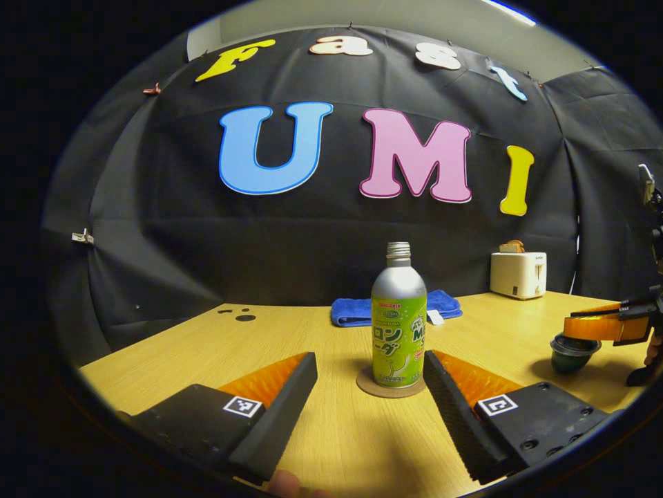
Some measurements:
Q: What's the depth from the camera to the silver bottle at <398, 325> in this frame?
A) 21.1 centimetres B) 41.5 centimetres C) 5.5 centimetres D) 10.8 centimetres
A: A
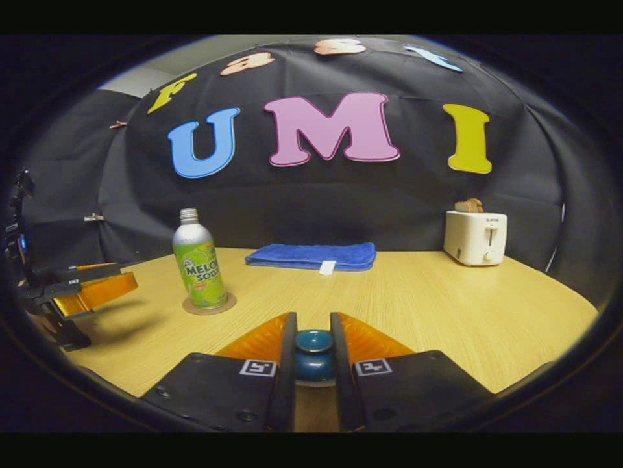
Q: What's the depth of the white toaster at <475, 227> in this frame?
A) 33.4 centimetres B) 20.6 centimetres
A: A
